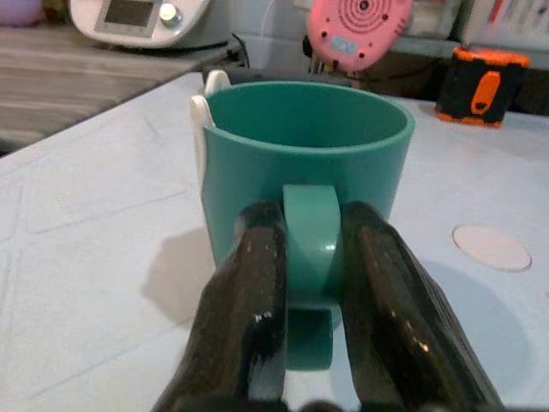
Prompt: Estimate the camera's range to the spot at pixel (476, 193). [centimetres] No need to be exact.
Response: About 29 cm.

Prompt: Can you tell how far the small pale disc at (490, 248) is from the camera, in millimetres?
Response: About 228 mm.

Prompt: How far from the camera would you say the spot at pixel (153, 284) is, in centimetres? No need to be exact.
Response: About 18 cm.

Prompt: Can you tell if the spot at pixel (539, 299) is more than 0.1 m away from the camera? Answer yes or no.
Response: Yes.

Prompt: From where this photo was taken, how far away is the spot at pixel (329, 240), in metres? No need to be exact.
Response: About 0.08 m.

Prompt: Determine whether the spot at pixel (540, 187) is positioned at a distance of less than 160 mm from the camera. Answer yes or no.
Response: No.

